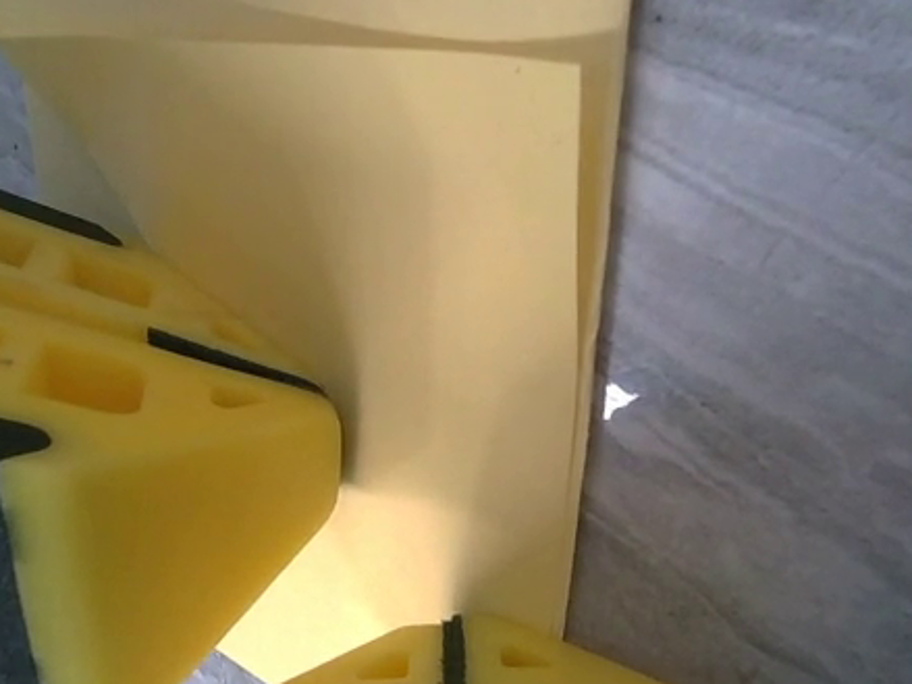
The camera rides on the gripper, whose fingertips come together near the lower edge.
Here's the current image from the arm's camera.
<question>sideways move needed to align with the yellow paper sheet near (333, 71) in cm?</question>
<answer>1.2 left</answer>
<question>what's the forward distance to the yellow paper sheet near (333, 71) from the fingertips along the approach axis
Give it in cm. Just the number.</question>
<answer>1.5</answer>
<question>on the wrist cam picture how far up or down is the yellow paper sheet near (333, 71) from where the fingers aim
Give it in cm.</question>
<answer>6.3 up</answer>
